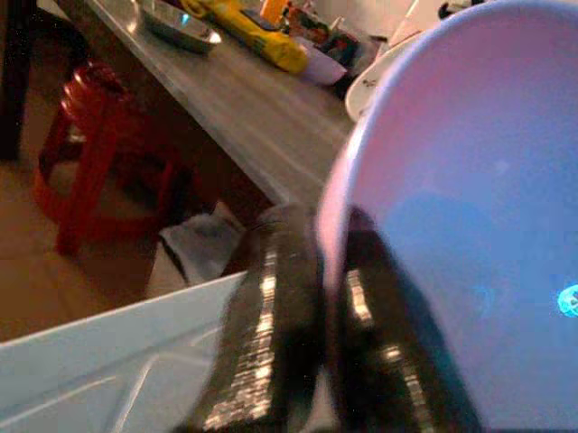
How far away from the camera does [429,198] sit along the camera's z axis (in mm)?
129

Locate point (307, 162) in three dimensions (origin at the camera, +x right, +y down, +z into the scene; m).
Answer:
(0.028, -0.062, 0.488)

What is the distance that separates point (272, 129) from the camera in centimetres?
52.3

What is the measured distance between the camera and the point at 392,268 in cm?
6.6

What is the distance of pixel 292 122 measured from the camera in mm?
601

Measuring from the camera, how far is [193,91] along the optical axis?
0.482m

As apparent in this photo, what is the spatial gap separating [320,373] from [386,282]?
0.021 meters

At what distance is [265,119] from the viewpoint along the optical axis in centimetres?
54.2

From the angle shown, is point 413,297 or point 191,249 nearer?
point 413,297

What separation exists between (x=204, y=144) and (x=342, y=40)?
2.470 feet

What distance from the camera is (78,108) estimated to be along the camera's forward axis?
897 mm

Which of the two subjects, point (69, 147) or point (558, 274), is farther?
point (69, 147)

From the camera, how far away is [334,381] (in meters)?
0.066

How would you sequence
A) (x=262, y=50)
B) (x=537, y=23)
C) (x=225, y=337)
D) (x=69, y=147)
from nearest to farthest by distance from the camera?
(x=225, y=337), (x=537, y=23), (x=262, y=50), (x=69, y=147)

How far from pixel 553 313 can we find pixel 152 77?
1.714ft

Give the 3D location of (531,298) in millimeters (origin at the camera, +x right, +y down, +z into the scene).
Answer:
(95, 34, 140)

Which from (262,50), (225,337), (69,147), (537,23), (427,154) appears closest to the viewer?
(225,337)

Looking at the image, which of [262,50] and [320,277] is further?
[262,50]

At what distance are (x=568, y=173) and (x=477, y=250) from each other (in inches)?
1.68

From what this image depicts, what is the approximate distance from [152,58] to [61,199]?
0.690 m

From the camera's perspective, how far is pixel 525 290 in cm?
14.0

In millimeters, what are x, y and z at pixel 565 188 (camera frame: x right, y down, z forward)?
(104, -8, 134)
